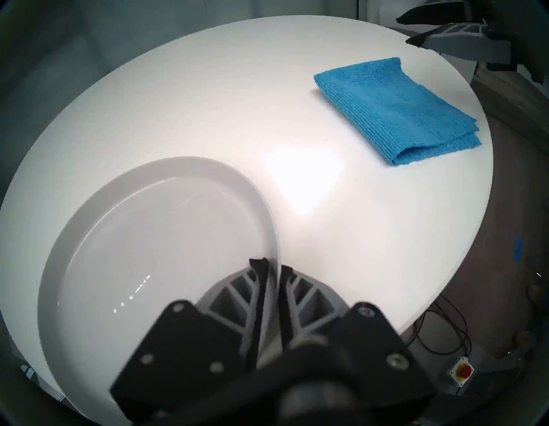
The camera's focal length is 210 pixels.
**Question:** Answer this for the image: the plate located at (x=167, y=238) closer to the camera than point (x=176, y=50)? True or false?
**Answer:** true

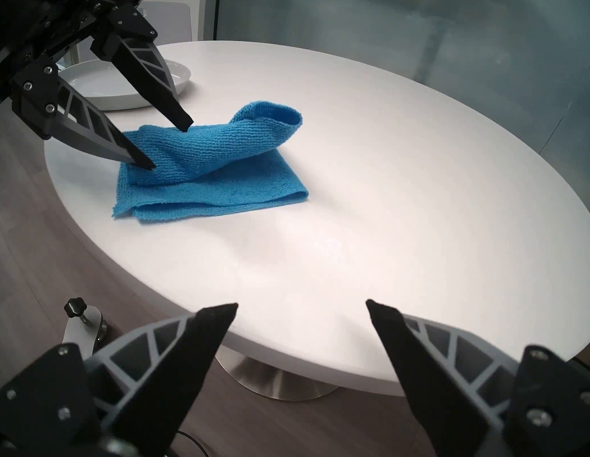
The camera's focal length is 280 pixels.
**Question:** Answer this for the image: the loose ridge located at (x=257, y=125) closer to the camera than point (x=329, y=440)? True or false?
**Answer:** true

